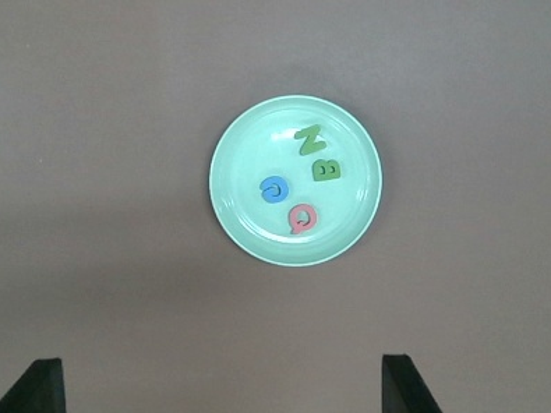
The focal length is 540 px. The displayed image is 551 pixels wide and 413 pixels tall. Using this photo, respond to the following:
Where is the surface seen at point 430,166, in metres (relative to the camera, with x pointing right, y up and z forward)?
(0.183, 0.048, 0.644)

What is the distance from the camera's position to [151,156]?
63.6cm

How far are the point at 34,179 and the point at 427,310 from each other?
1.644 ft

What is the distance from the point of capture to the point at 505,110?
63.4 cm

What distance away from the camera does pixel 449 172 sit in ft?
2.116

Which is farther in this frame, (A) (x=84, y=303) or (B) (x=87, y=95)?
(A) (x=84, y=303)

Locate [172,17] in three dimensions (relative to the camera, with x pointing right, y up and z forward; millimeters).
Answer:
(-120, 220, 610)

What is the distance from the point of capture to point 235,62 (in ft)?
2.033

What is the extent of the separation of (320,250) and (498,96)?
0.276 meters

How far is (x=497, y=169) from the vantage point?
64.5 cm

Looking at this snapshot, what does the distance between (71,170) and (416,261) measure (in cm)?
42.8

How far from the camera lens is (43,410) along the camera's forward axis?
0.136 metres

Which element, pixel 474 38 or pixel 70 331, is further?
pixel 70 331

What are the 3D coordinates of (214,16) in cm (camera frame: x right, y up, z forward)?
(-7.1, 22.1, 61.0)

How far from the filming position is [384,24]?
0.616 meters

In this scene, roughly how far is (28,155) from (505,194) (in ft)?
1.875

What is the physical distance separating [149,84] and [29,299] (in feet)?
0.994

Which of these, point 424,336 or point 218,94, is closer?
point 218,94

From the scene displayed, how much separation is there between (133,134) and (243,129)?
0.132 m

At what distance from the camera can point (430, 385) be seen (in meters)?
0.687

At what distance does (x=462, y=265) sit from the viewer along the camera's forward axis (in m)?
0.663
